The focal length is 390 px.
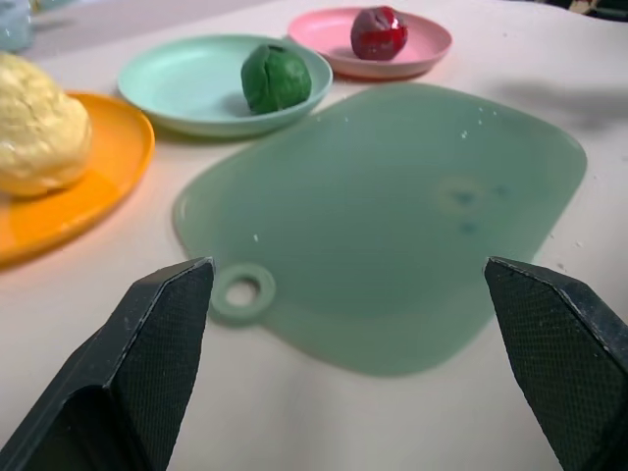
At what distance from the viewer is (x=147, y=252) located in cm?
22.4

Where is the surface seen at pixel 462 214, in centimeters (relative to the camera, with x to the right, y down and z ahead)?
(9.8, -1.5, 25.6)

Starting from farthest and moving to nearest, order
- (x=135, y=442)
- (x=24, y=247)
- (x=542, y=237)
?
(x=542, y=237) → (x=24, y=247) → (x=135, y=442)

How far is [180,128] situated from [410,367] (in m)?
0.241

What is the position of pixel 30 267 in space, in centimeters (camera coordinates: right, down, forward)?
(-15.9, 1.7, 21.4)

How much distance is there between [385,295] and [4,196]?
0.249 m

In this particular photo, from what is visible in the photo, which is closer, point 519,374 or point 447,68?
point 519,374

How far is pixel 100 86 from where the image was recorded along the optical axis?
0.381 metres

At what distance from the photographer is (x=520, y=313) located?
0.085 meters

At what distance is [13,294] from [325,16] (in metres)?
0.477

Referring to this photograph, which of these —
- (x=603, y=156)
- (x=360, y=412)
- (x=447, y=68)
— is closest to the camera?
(x=360, y=412)

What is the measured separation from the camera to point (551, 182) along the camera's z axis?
28.6 centimetres

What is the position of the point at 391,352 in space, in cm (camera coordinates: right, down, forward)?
(3.6, 5.5, 18.2)

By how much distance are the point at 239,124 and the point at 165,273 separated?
235mm

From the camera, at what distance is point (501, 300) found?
3.69 inches

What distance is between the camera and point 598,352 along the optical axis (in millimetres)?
62

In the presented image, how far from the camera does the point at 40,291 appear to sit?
0.663 feet

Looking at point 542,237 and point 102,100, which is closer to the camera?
point 542,237

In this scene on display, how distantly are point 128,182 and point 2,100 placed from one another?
3.03 inches

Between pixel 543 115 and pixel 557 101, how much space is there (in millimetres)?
42

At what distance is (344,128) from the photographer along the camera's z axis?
331 millimetres

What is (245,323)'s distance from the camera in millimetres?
192
